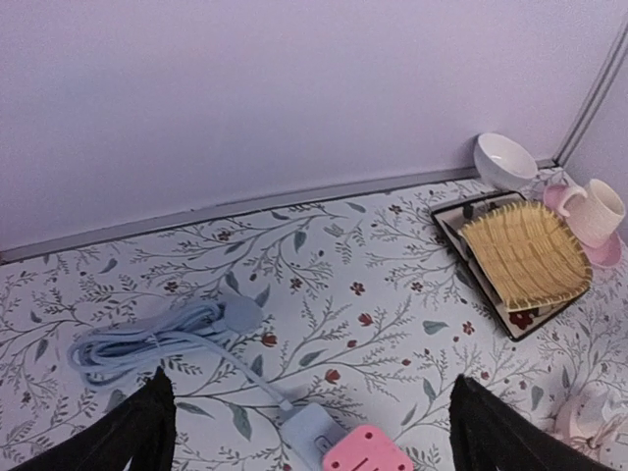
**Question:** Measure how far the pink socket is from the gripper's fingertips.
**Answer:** 18.4 cm

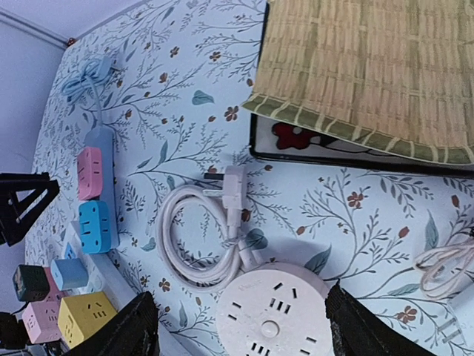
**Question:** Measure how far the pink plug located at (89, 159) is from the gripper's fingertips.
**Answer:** 27.1 cm

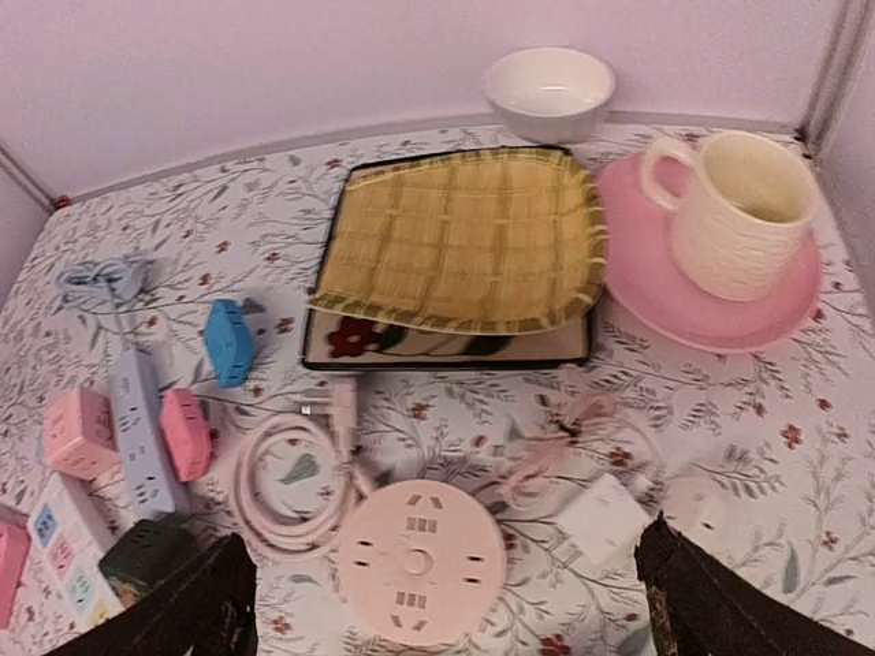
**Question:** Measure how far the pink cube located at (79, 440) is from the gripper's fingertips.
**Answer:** 36.6 cm

